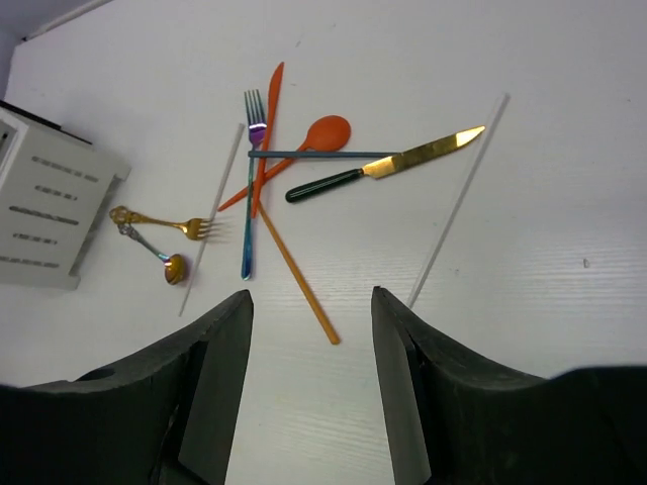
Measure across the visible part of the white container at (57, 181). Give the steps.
Actual size ≈ 20.4 cm
Edge pixels: (65, 133), (65, 288)
Size in the image = 288 − 133 = 155 px
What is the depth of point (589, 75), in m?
0.31
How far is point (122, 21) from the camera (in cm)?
62.0
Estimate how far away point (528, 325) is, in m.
0.30
